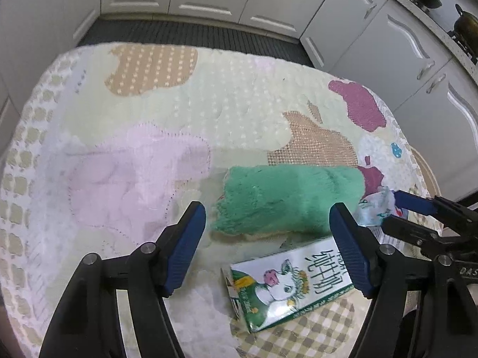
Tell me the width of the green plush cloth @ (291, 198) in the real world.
5.5 centimetres
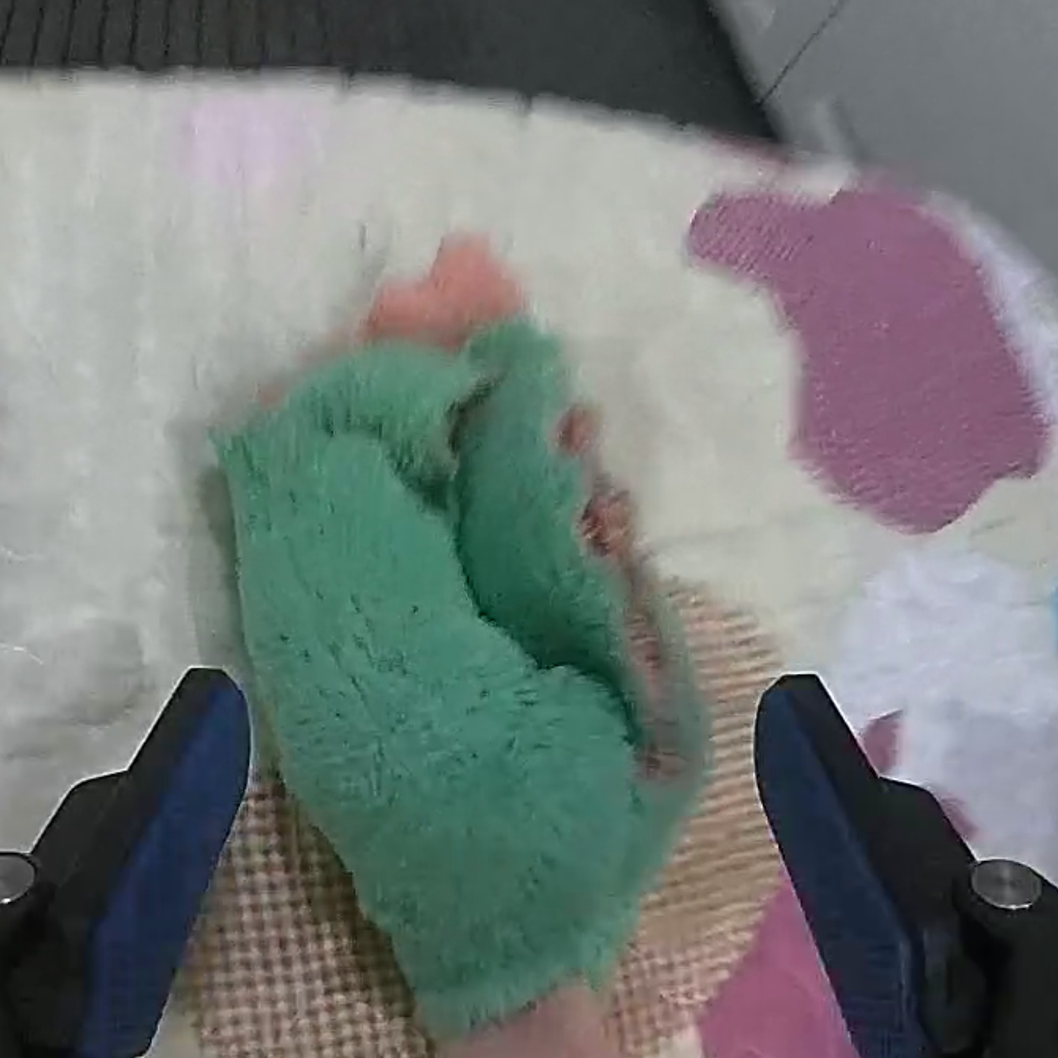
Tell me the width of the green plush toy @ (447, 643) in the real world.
6.0 centimetres
